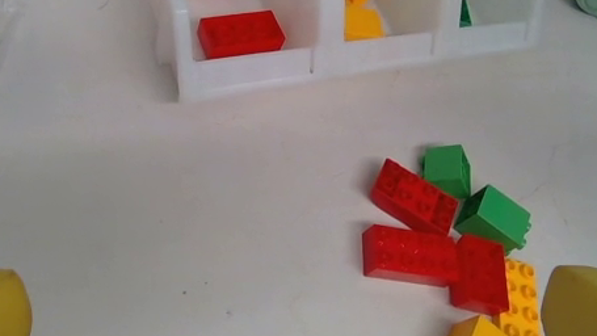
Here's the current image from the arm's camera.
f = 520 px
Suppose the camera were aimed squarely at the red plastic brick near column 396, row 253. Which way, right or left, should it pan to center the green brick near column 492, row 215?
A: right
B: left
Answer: A
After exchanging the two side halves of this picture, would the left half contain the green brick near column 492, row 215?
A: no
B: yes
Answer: B
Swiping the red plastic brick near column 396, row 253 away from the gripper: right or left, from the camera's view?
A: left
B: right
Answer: B
